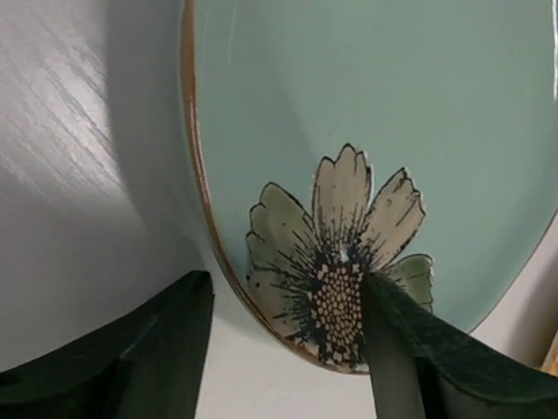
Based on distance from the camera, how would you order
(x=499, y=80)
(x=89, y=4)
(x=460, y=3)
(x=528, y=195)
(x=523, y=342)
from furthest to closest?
1. (x=523, y=342)
2. (x=528, y=195)
3. (x=499, y=80)
4. (x=460, y=3)
5. (x=89, y=4)

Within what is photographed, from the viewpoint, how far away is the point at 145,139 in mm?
128

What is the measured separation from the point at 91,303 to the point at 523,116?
0.185 meters

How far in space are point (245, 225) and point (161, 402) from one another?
0.054 metres

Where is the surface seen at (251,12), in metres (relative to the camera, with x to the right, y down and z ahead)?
(-0.006, -0.048, 0.130)

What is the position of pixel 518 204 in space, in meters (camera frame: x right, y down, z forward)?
(0.105, -0.002, 0.227)

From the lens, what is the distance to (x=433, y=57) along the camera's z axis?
0.179 m

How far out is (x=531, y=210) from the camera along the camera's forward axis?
23.1 centimetres

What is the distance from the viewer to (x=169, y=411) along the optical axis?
10.6cm

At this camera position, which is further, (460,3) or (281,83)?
(460,3)

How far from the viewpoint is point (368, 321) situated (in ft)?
0.427

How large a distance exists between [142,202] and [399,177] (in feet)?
0.296

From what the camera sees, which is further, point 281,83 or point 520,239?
point 520,239

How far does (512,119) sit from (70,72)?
174 millimetres

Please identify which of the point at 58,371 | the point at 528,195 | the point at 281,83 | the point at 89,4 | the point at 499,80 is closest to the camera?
the point at 58,371

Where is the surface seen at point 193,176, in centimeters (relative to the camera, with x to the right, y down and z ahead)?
(-2.1, -0.8, 13.6)

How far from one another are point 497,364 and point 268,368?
103 millimetres

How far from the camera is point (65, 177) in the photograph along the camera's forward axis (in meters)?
0.119

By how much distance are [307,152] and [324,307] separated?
0.162 feet

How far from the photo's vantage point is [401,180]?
0.182 metres

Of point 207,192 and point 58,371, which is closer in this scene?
point 58,371

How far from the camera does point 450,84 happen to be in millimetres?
188

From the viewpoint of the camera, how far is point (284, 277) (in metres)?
0.154
